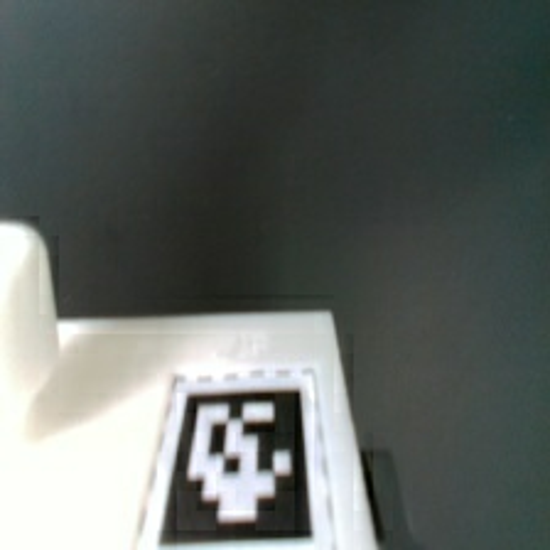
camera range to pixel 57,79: 11.7 cm.
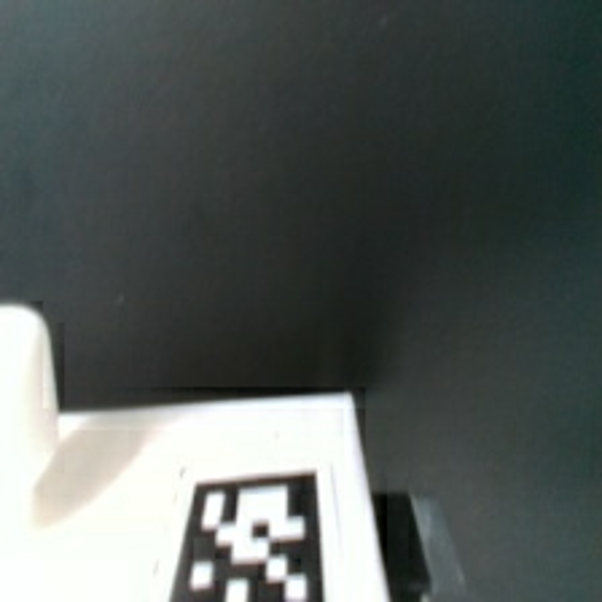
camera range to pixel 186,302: 9.7 cm.
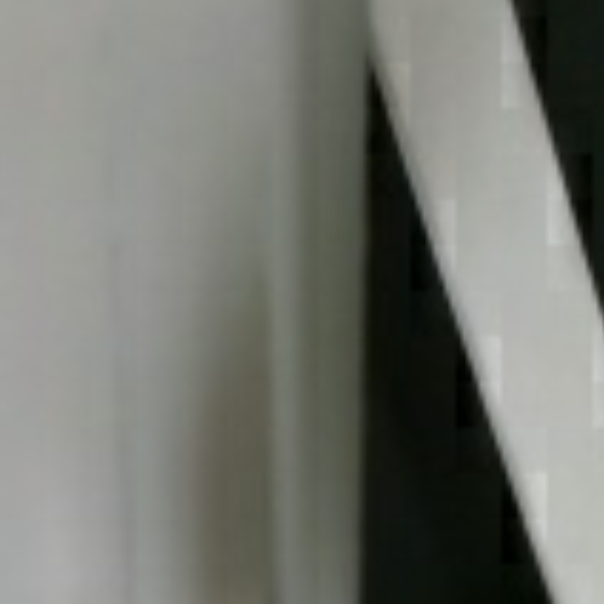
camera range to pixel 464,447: 20.2 cm.
